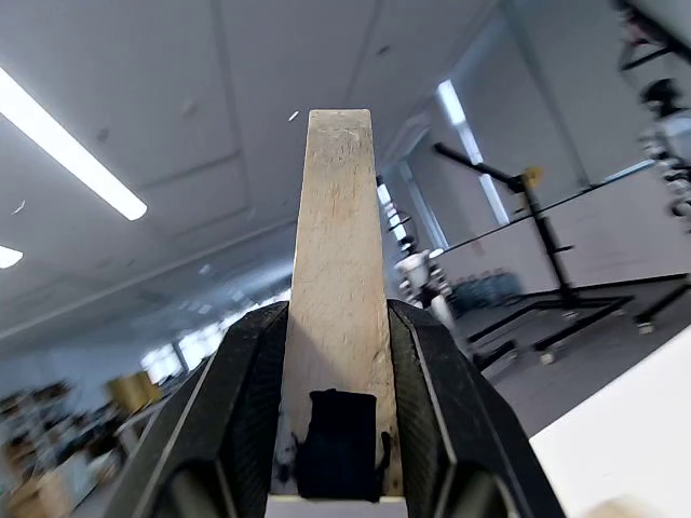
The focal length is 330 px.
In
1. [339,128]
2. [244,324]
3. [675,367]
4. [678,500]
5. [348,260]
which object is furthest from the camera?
[675,367]

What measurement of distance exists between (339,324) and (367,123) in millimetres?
92

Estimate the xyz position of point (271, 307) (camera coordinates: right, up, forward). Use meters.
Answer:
(-0.020, -0.006, 0.087)

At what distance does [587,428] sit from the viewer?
476mm

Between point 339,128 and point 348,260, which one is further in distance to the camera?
point 339,128

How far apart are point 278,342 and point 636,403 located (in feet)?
2.033

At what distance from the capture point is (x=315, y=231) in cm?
10.2

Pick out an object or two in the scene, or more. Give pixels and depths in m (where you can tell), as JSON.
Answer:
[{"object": "black stand", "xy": [555, 261]}, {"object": "wooden bar", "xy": [338, 227], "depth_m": 0.104}, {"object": "ceiling light", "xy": [65, 147]}, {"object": "white desk", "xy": [637, 416], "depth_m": 0.456}]

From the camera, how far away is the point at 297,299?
0.090m

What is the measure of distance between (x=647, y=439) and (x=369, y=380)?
530 millimetres

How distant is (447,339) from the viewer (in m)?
0.071

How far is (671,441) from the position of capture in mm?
388

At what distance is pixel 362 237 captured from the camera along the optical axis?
10.2cm

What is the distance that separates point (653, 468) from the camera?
0.366 m

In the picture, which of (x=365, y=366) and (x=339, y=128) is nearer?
(x=365, y=366)

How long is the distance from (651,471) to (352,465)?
0.488 m

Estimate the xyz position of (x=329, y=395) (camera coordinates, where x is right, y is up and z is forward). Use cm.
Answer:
(-0.4, -2.6, 7.6)

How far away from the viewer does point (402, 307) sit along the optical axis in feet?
0.291
